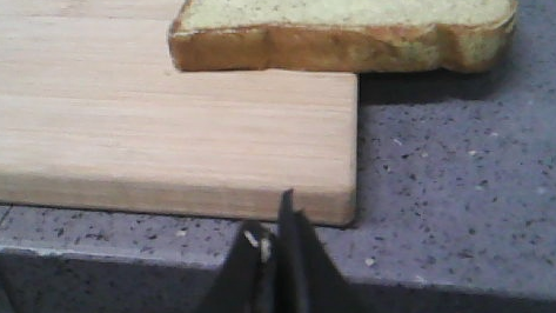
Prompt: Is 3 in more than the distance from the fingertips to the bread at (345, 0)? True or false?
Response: false

